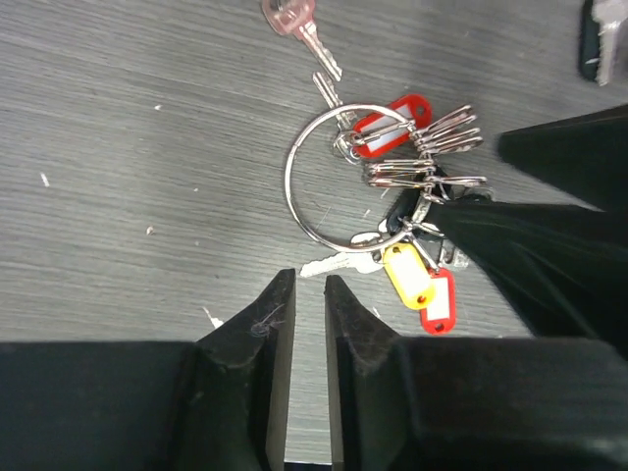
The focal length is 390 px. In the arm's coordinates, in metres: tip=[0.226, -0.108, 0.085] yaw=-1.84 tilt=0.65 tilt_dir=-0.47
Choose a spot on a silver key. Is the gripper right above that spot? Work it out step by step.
Silver key: at (609, 22)
Spot straight below the gripper: (289, 234)
Gap right in the image ≈ 0.179 m
Gap up in the image ≈ 0.120 m
Image right, in the arm's axes = (cos(yaw), sin(yaw)) = (cos(-1.84), sin(-1.84)) = (-0.266, -0.964)
Image up, in the arm's axes = (-sin(yaw), cos(yaw)) = (0.964, -0.266)
Move = gap right × image right + gap up × image up = 0.179 × (-0.266, -0.964) + 0.120 × (0.964, -0.266) = (0.068, -0.204) m
Goal = tip + move = (0.226, -0.108) + (0.068, -0.204) = (0.294, -0.312) m
Length of the move = √(0.068² + (-0.204)²) = 0.215 m
Lined up (within 0.02 m)? 0.215 ≥ 0.02, so no
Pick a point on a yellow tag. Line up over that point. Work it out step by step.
Yellow tag: at (404, 267)
Spot straight below the gripper: (289, 234)
Gap right in the image ≈ 0.070 m
Gap up in the image ≈ -0.021 m
Image right, in the arm's axes = (cos(yaw), sin(yaw)) = (cos(-1.84), sin(-1.84)) = (-0.266, -0.964)
Image up, in the arm's axes = (-sin(yaw), cos(yaw)) = (0.964, -0.266)
Move = gap right × image right + gap up × image up = 0.070 × (-0.266, -0.964) + (-0.021) × (0.964, -0.266) = (-0.039, -0.062) m
Goal = tip + move = (0.226, -0.108) + (-0.039, -0.062) = (0.187, -0.170) m
Length of the move = √((-0.039)² + (-0.062)²) = 0.073 m
Lined up already (within 0.02 m)? 0.073 ≥ 0.02, so no
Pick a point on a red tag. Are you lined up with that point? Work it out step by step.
Red tag: at (413, 107)
Spot straight below the gripper: (289, 234)
Gap right in the image ≈ 0.069 m
Gap up in the image ≈ 0.072 m
Image right, in the arm's axes = (cos(yaw), sin(yaw)) = (cos(-1.84), sin(-1.84)) = (-0.266, -0.964)
Image up, in the arm's axes = (-sin(yaw), cos(yaw)) = (0.964, -0.266)
Move = gap right × image right + gap up × image up = 0.069 × (-0.266, -0.964) + 0.072 × (0.964, -0.266) = (0.051, -0.086) m
Goal = tip + move = (0.226, -0.108) + (0.051, -0.086) = (0.277, -0.194) m
Length of the move = √(0.051² + (-0.086)²) = 0.100 m
Lined up (within 0.02 m)? 0.100 ≥ 0.02, so no
